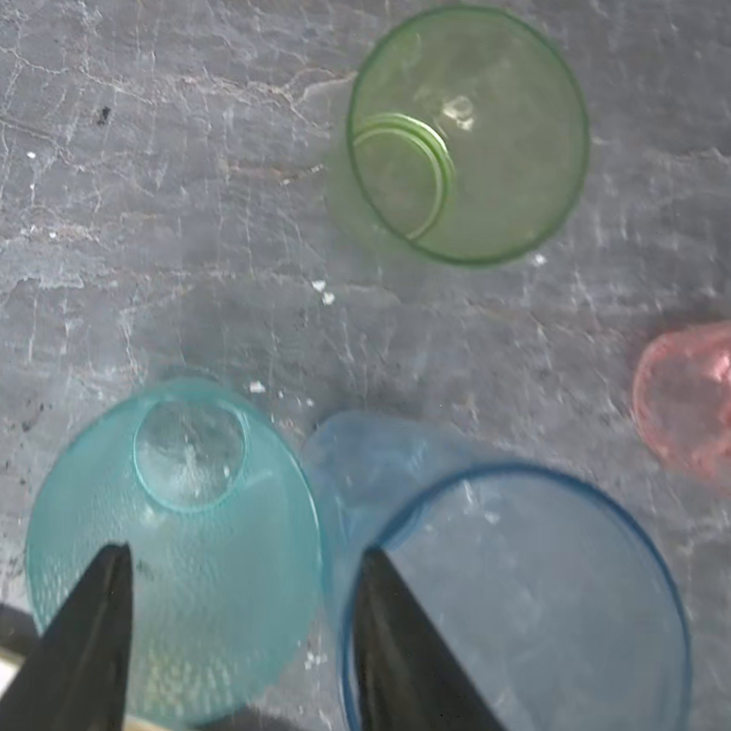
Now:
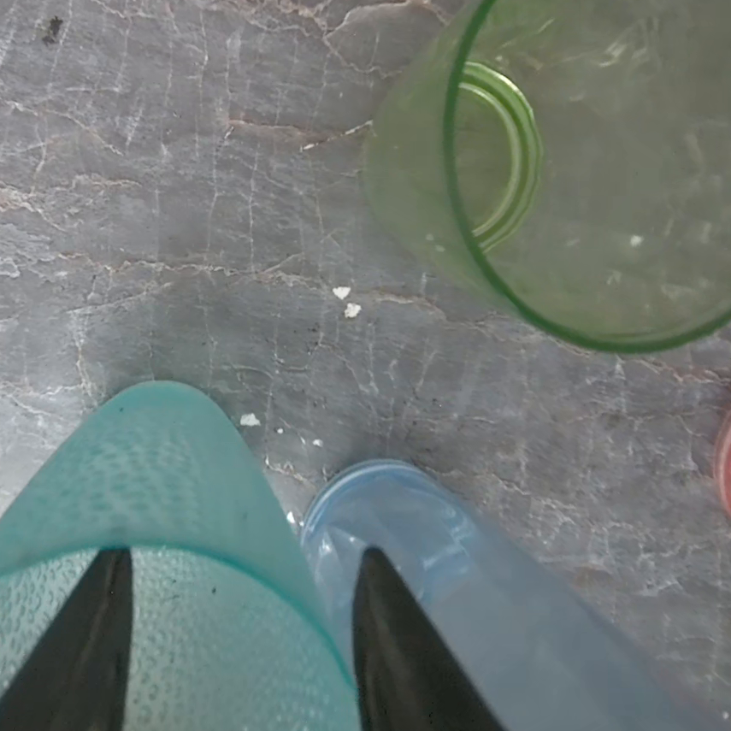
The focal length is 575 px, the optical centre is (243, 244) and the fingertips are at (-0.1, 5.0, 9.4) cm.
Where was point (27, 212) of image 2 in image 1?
[89, 241]
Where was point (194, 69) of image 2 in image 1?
[202, 134]
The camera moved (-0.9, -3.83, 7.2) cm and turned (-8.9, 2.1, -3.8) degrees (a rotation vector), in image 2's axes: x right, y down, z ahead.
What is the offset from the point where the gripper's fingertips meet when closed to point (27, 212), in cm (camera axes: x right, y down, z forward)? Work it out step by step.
In image 1: (89, 241)
Lens distortion: small
Corrected for the turn = (89, 241) rotated by (8.9, -2.1, 3.8) degrees = (67, 139)
Shift in y = 139 - 212 = -73 px
Pixels from centre = 139 - 244 = -105 px
Depth = (focal length · move down - pixels from centre · move ahead) / shift = (575 · (-3.83) - (-105) · 7.2) / (-73) = (-2202.25 - (-756)) / (-73) = -1446.25 / (-73) = 19.8 cm
Right of the camera = (x - centre x) · depth / focal length = (27 - 243) · 19.8 / 575 = -7.4 cm
Down from the camera = (y - centre y) · depth / focal length = (212 - 244) · 19.8 / 575 = -1.1 cm
Offset = (right, down, depth) - fingertips = (-7.4, -1.1, 19.8) - (-0.1, 5.0, 9.4) = (-7.3, -6.1, 10.4) cm
Would closing now pinch that exact spot? no
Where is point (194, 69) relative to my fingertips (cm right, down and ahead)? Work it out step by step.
In image 1: (202, 134)
Lens distortion: small
Corrected for the turn = (202, 134) rotated by (8.9, -2.1, 3.8) degrees = (189, 34)
Shift in y = 34 - 69 = -35 px
Pixels from centre = 34 - 244 = -210 px
Depth = (focal length · move down - pixels from centre · move ahead) / shift = (575 · (-3.83) - (-210) · 7.2) / (-35) = (-2202.25 - (-1512)) / (-35) = -690.25 / (-35) = 19.7 cm
Right of the camera ≈ -1.7 cm
Down from the camera ≈ -5.6 cm
Offset = (right, down, depth) - fingertips = (-1.7, -5.6, 19.7) - (-0.1, 5.0, 9.4) = (-1.6, -10.6, 10.3) cm
Would closing now pinch that exact spot? no
